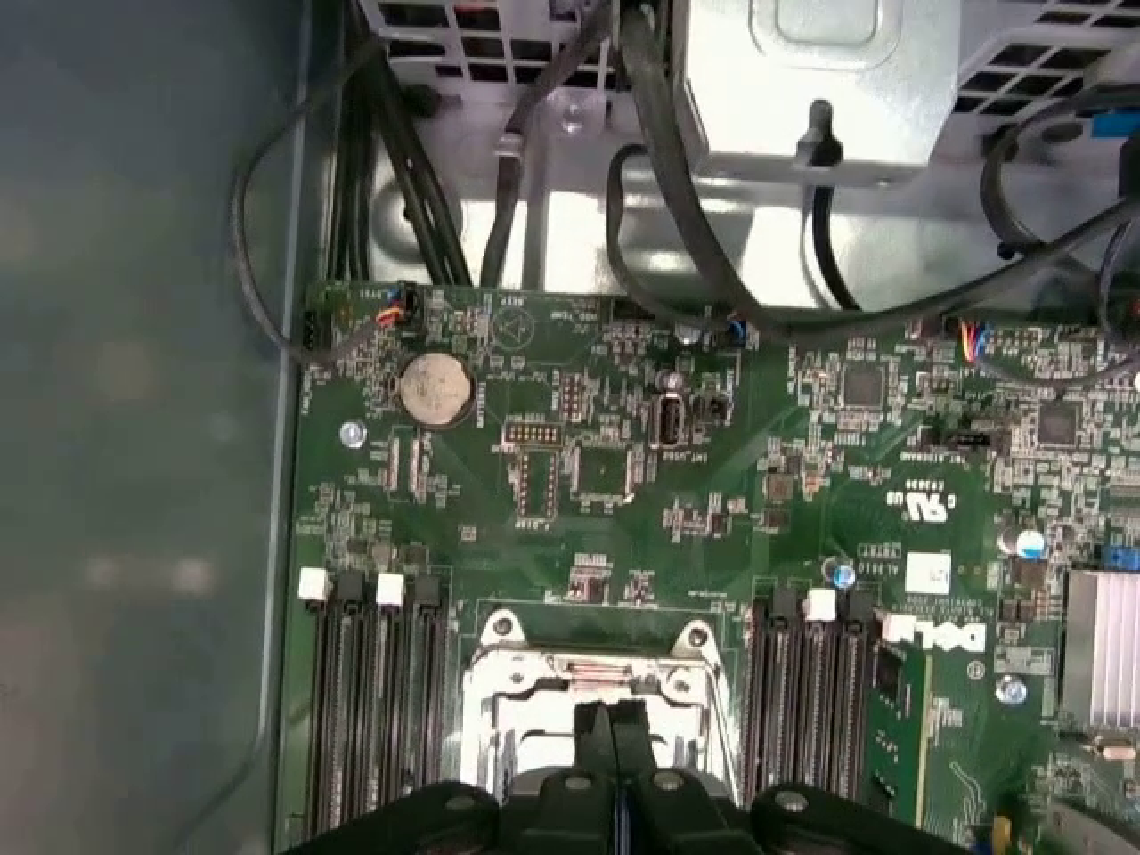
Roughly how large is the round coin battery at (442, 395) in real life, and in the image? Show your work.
True size ≈ 2.2 cm
Opposite edges: (408, 361), (463, 416)
Size in pixels = sqrt((463 - 408)^2 + (416 - 361)^2) = 78 px
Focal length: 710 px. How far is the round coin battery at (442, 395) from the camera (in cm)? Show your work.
Distance from the camera = focal length * true size / size in pixels = 710 * 2.2 / 78 = 20.0 cm
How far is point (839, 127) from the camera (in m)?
0.123
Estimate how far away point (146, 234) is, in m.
0.132
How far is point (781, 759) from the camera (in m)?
0.202
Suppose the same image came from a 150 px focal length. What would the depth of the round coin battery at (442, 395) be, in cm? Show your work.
Distance from the camera = focal length * true size / size in pixels = 150 * 2.2 / 78 = 4.2 cm
